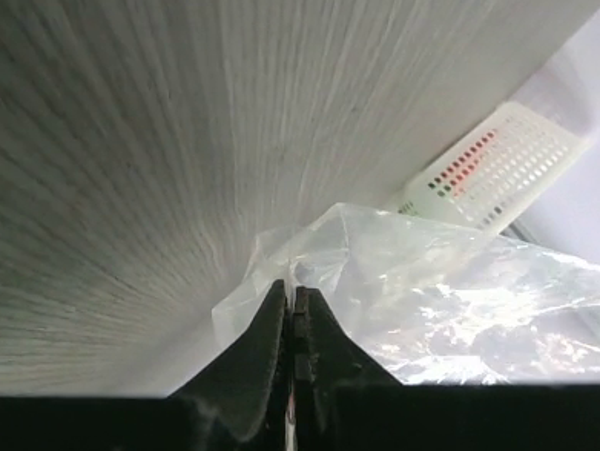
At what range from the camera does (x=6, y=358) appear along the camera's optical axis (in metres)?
0.12

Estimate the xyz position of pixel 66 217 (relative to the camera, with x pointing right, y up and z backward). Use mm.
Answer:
(-33, 1, -86)

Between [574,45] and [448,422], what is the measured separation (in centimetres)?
72.0

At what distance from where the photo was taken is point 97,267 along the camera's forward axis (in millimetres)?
117

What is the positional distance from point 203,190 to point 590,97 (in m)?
0.68

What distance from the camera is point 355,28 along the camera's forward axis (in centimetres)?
11.0

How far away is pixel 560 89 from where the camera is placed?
714mm

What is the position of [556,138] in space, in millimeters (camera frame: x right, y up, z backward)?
(295, 100, -685)

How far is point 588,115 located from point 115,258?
27.88 inches

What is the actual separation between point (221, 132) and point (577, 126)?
0.70 metres

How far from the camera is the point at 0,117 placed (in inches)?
2.20

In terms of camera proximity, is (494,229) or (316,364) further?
(494,229)

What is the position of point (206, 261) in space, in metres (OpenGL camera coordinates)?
(-0.031, -0.012, -0.203)

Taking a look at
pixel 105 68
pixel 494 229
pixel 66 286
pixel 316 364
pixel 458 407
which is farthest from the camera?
pixel 494 229

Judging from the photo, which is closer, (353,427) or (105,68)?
(353,427)

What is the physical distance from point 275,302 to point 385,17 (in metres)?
0.06

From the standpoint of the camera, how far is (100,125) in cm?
7.1

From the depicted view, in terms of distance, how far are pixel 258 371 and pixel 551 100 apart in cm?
72.8

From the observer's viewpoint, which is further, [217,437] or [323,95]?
[323,95]

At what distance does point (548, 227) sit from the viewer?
0.93 metres

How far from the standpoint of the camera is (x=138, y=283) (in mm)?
155

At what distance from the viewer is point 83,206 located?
0.09 metres

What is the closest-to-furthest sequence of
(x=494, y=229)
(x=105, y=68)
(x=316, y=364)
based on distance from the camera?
(x=105, y=68) < (x=316, y=364) < (x=494, y=229)
